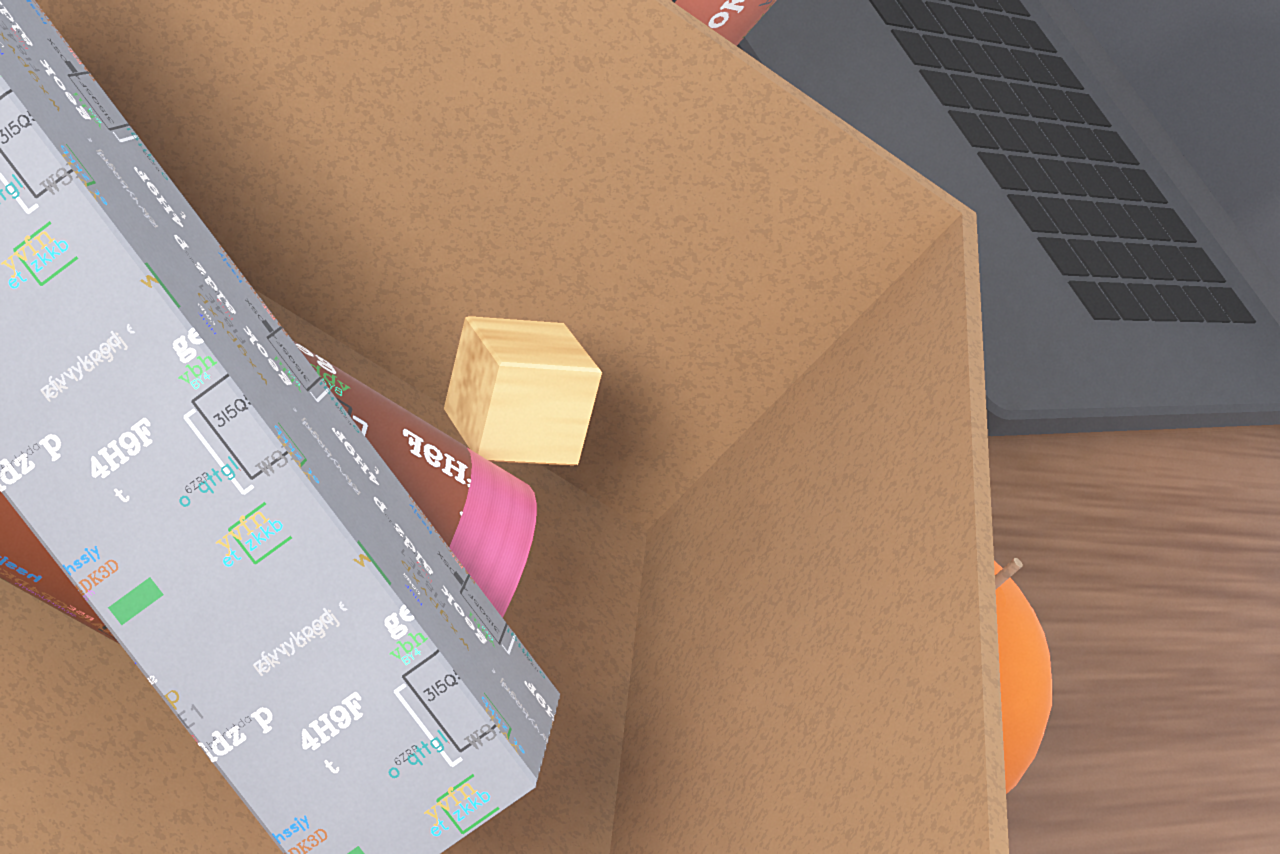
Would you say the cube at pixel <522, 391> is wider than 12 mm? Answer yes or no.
yes
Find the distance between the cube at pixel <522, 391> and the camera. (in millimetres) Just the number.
503
